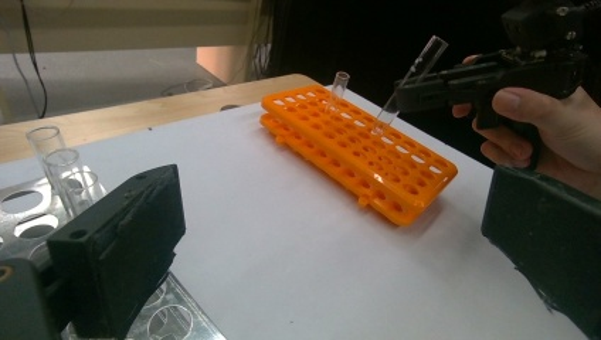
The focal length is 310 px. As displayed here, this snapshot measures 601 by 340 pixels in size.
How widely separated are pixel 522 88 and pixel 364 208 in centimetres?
18.8

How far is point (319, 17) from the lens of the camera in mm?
1346

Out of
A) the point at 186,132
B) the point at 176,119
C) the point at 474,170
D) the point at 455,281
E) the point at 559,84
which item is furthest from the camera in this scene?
the point at 474,170

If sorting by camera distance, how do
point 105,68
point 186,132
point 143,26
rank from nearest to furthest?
point 186,132
point 143,26
point 105,68

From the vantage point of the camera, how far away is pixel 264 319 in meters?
0.230

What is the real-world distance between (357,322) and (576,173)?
232mm

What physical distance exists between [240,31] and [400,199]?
1.670 meters

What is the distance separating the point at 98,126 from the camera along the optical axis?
394mm

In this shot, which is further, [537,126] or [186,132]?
[186,132]

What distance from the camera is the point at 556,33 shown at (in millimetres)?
223

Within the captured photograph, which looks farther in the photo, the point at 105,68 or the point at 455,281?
the point at 105,68

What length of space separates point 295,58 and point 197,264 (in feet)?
4.416

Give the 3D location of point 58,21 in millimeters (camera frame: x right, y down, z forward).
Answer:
(-924, -568, 1168)

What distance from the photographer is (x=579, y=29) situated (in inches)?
8.46

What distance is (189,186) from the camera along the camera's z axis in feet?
1.051

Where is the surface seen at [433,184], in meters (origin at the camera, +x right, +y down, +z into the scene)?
(0.145, 0.016, 0.336)

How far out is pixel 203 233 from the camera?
0.913 feet

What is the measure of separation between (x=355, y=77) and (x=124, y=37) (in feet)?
3.397

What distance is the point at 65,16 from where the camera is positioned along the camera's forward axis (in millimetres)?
1170

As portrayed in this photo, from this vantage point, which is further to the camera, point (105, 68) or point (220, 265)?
point (105, 68)

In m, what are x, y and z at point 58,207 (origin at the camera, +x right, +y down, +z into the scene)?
(-0.142, 0.022, 0.179)

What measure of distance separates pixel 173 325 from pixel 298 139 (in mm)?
254

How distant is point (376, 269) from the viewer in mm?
290
